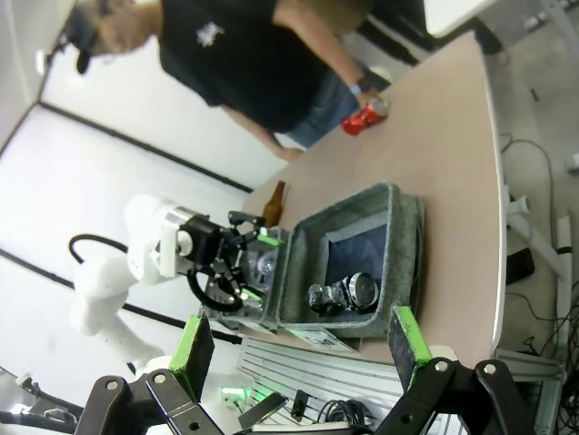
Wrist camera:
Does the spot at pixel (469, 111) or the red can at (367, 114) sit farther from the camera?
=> I'd go with the red can at (367, 114).
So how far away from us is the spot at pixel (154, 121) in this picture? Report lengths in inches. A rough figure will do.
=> Roughly 70 inches.
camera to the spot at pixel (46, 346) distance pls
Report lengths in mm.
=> The camera is 1325 millimeters from the spot at pixel (46, 346).
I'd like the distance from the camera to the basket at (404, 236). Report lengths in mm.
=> 450 millimeters.
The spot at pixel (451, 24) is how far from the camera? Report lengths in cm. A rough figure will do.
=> Around 58 centimeters.
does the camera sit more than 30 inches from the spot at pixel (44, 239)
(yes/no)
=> Yes.
